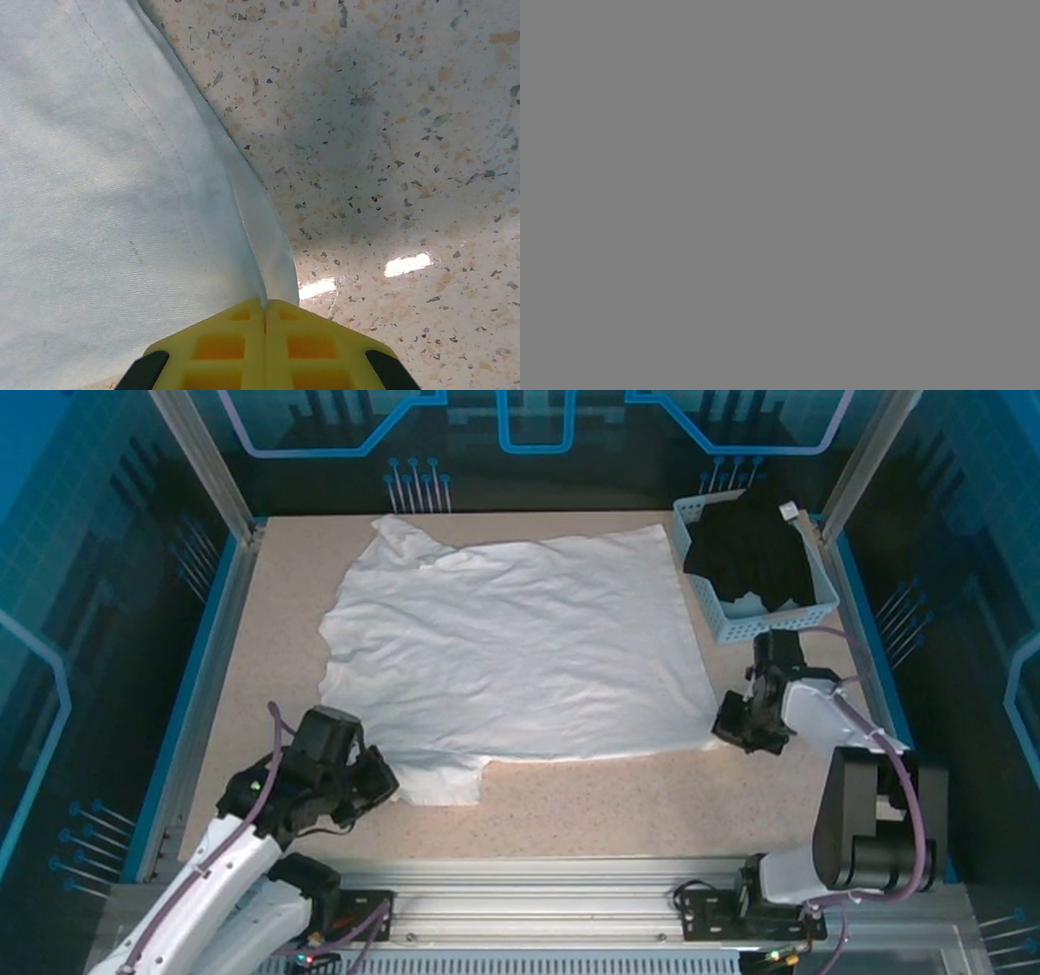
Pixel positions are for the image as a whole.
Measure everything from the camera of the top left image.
Question: The t-shirt at (x=122, y=203) — how much sideways and how much up or down to line up?
1: right: 5.4 cm, up: 1.7 cm
2: left: 5.4 cm, up: 1.7 cm
Answer: 2

Question: How far away along the pointing direction is the t-shirt at (x=122, y=203) from the gripper fingertips?
1: 2.2 cm
2: 3.8 cm
Answer: 2

